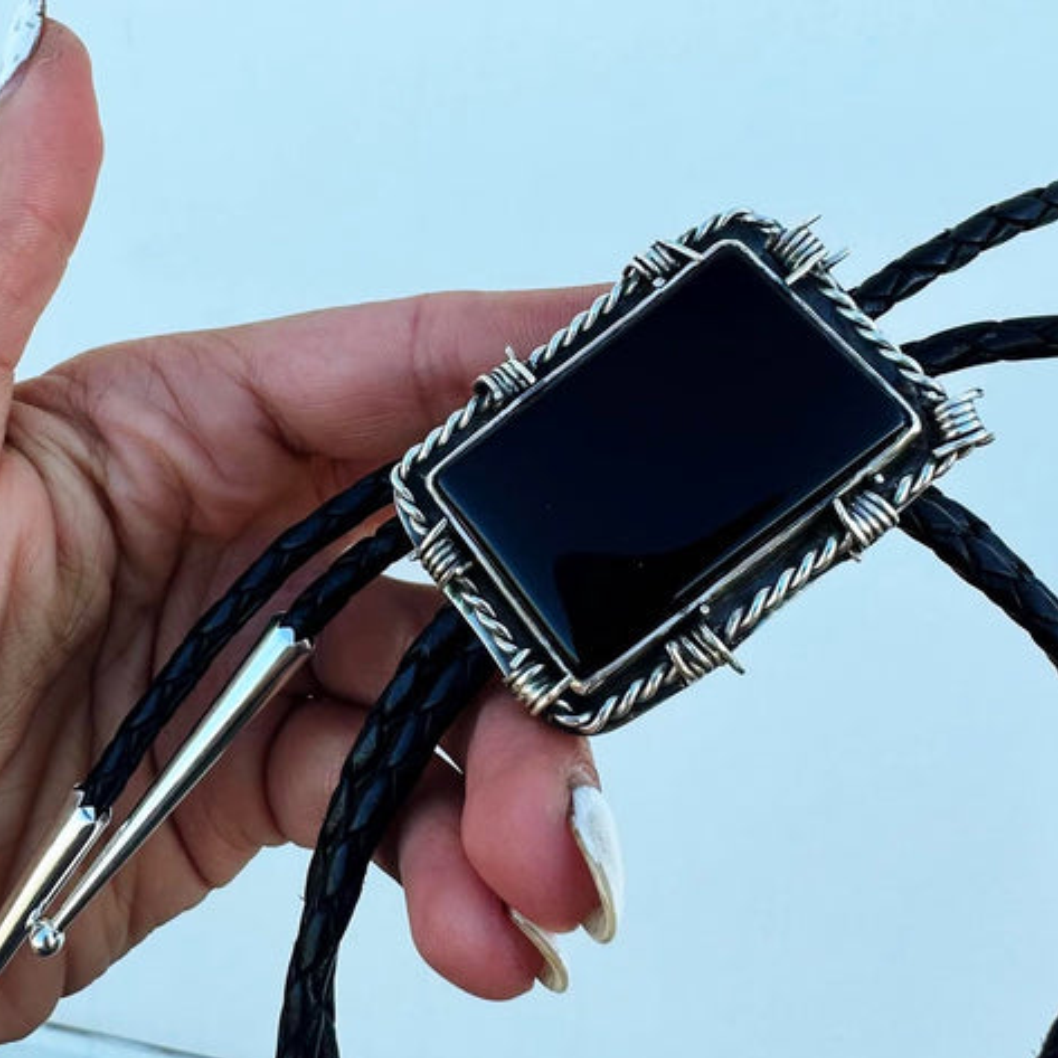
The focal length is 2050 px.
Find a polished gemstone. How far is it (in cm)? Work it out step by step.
Location: (665, 459)
Edges: (499, 575), (835, 338)
Apparent size = √((835 - 499)² + (575 - 338)²) = 411 px
Actual size ≈ 4.7 cm
Depth = focal length · actual size / apparent size = 2050 · 4.7 / 411 = 23.4 cm
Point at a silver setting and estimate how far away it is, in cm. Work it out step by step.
Location: (752, 575)
Edges: (479, 634), (891, 343)
Apparent size = √((891 - 479)² + (634 - 343)²) = 504 px
Actual size ≈ 5.8 cm
Depth = focal length · actual size / apparent size = 2050 · 5.8 / 504 = 23.6 cm
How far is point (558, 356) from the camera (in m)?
0.244
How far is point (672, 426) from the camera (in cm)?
23.7
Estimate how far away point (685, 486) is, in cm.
23.4
